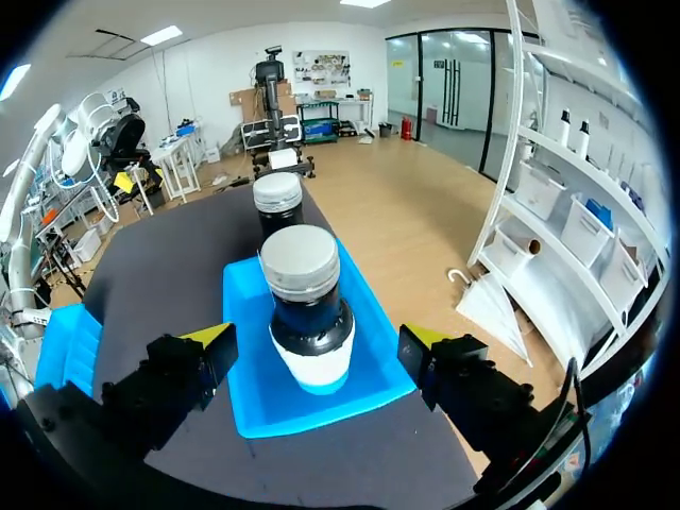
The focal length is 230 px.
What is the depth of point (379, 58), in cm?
317.2
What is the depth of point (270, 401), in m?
0.213
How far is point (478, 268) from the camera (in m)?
1.288
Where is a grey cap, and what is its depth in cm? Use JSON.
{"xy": [301, 260], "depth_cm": 10.9}
